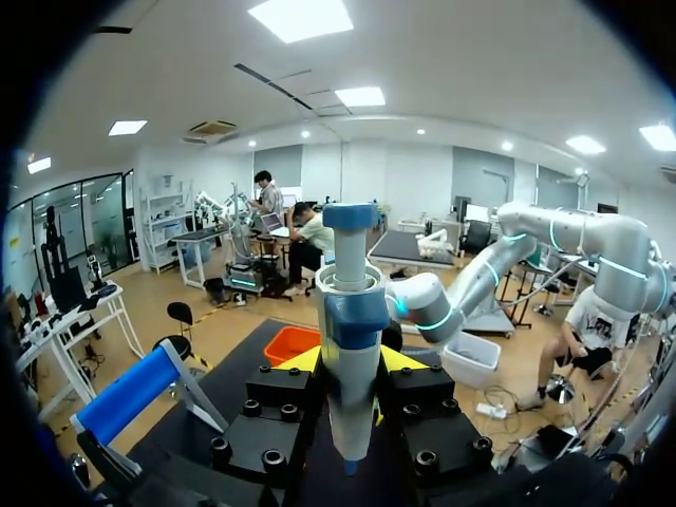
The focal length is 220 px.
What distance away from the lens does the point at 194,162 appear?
3.841 metres

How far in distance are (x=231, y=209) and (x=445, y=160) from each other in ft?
14.715

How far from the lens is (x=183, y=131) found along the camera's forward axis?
2612mm

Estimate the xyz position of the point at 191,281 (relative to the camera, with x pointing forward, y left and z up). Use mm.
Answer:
(2787, 2383, -254)

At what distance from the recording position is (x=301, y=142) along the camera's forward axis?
4854mm

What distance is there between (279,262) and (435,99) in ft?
10.575

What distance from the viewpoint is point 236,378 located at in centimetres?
54.9

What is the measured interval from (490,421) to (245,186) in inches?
275.78

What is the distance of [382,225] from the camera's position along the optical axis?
14.565 feet

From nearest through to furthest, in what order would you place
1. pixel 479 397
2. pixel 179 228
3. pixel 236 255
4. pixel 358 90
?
pixel 479 397 → pixel 358 90 → pixel 236 255 → pixel 179 228

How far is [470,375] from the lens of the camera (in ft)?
4.198

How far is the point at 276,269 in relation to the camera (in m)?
2.852

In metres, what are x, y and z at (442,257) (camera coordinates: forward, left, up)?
(1.805, -0.793, 0.064)

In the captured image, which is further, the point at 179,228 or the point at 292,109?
the point at 179,228

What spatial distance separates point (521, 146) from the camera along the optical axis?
2898 mm

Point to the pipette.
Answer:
(349, 326)

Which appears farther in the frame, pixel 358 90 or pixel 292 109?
pixel 292 109

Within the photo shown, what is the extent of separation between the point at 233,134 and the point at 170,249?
264.4 cm
